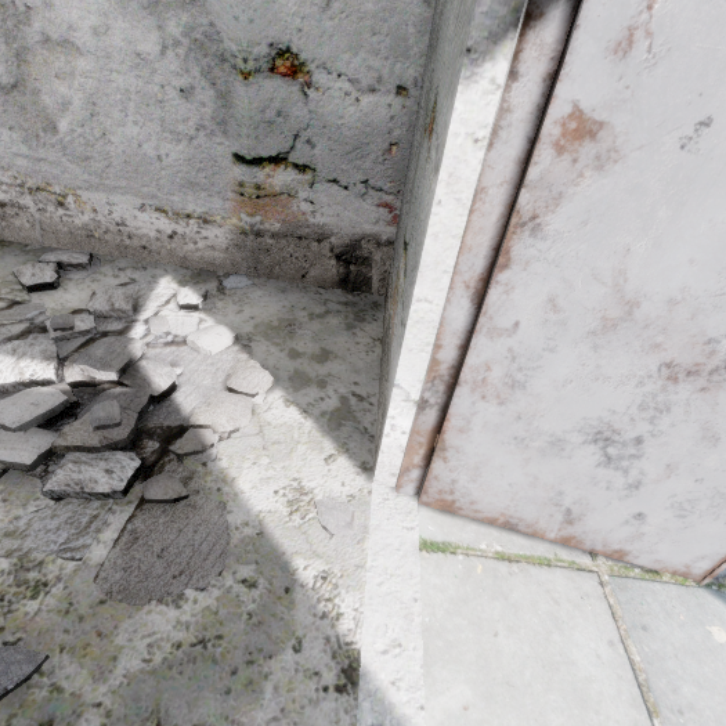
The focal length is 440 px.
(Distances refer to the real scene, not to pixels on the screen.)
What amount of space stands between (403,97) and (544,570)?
8.50 ft

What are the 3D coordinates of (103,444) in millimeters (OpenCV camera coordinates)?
(-1034, 329, 1745)

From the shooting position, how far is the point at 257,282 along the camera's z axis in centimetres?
330

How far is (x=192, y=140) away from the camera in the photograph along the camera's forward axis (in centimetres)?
287

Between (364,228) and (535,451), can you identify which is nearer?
(535,451)

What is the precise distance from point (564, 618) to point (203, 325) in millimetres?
2404

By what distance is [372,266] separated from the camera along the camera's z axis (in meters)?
3.25

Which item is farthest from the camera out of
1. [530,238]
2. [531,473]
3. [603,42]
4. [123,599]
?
[531,473]

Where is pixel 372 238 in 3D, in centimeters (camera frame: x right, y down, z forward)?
(7, -85, 314)

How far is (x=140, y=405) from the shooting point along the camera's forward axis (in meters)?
2.03

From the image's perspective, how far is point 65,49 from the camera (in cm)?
265

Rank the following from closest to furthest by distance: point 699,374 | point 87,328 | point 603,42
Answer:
point 603,42 → point 699,374 → point 87,328

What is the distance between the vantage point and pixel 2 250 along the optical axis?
126 inches

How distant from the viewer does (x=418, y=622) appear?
4.74 feet

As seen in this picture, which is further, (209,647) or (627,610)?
(627,610)

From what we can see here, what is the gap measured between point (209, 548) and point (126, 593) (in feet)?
0.93

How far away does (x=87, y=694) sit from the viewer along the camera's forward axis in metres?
1.18

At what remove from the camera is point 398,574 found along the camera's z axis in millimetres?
1578

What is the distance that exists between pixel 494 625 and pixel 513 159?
154 cm

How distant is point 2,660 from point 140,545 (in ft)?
1.48

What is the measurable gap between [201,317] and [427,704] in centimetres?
236

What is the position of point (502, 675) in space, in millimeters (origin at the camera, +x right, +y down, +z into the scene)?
(475, 1065, 1429)

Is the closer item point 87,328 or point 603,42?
point 603,42
